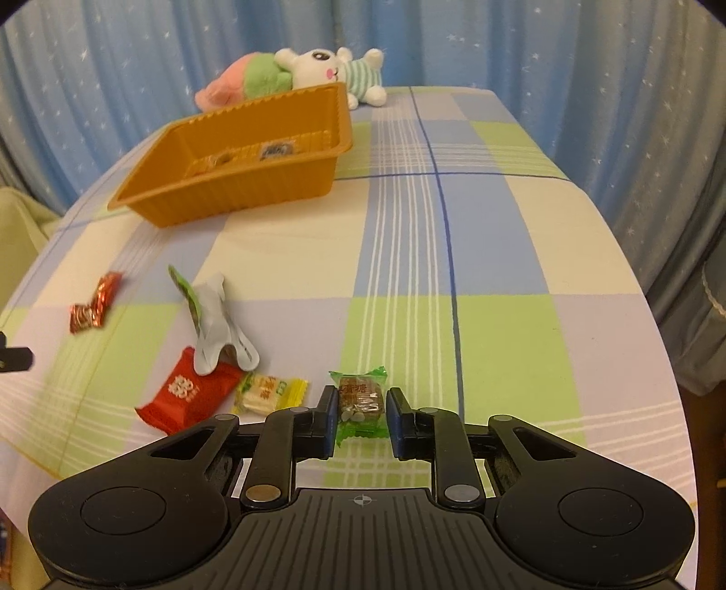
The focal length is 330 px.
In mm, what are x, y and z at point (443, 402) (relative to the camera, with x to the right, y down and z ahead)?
(47, 52, 190)

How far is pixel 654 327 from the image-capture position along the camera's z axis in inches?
7.69

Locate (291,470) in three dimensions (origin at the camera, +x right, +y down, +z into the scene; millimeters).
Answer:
(-15, 33, 65)

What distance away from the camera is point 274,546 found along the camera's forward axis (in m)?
0.043

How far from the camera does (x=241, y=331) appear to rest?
22.7 cm

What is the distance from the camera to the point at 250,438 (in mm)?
83

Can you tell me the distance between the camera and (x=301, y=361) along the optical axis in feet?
0.712

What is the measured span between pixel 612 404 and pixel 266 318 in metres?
0.248

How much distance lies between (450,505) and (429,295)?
7.64 inches

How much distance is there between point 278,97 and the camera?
38.7 cm

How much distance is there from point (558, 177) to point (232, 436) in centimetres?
41.2

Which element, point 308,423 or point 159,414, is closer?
point 308,423

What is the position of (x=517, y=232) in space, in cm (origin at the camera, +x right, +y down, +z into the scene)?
(13.8, -7.3, 27.5)

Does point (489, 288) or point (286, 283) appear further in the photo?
point (286, 283)

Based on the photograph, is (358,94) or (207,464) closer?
(207,464)

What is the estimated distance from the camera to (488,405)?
7.27 inches

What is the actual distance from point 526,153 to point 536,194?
10.5 cm

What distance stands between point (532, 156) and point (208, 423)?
443 mm

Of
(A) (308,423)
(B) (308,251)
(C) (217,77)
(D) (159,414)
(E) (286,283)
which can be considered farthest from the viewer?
(C) (217,77)

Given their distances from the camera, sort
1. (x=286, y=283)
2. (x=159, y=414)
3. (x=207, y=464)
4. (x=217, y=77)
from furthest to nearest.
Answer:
(x=217, y=77)
(x=286, y=283)
(x=159, y=414)
(x=207, y=464)

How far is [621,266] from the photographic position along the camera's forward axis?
23.7cm

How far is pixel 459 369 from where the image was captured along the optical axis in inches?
7.94

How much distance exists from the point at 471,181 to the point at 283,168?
0.634 ft
